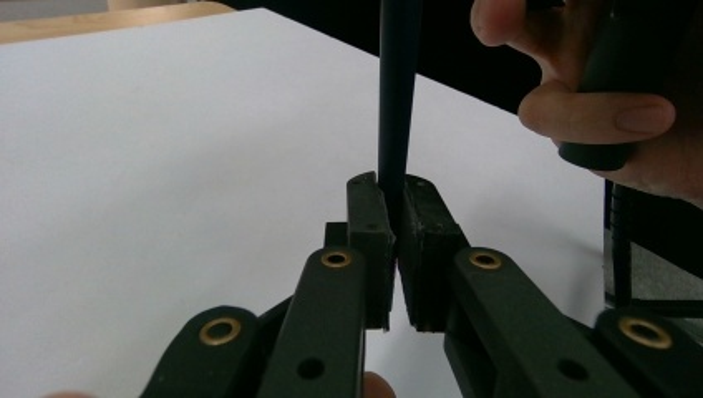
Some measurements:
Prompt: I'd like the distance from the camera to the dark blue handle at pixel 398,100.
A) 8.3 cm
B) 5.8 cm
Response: A

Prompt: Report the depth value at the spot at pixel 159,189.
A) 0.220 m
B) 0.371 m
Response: A

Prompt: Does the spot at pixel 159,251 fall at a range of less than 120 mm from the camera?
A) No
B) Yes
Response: A

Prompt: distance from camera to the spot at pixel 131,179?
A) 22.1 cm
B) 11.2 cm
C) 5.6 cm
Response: A

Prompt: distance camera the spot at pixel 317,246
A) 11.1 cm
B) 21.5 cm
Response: B

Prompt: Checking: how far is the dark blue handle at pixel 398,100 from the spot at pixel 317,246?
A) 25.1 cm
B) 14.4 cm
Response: B

